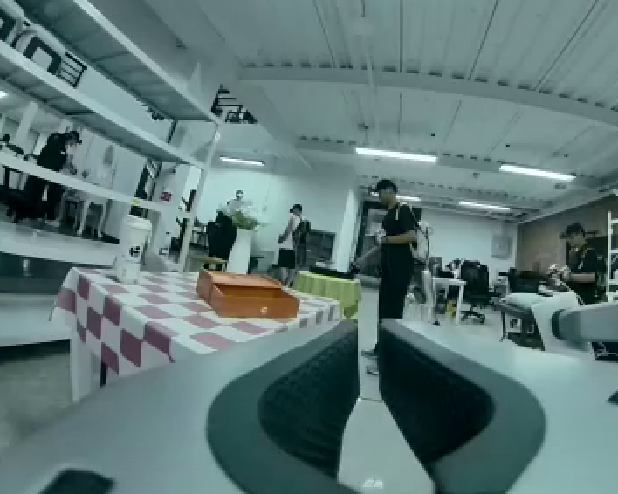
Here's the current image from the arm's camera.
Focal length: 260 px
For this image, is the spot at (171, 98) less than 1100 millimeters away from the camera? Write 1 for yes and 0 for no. 0
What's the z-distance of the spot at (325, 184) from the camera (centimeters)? 512.0 centimeters
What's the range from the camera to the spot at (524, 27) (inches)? 45.5 inches
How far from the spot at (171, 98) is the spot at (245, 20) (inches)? 43.7 inches
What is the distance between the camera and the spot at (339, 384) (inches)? 3.8 inches
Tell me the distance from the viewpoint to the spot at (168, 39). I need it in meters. 3.083 meters
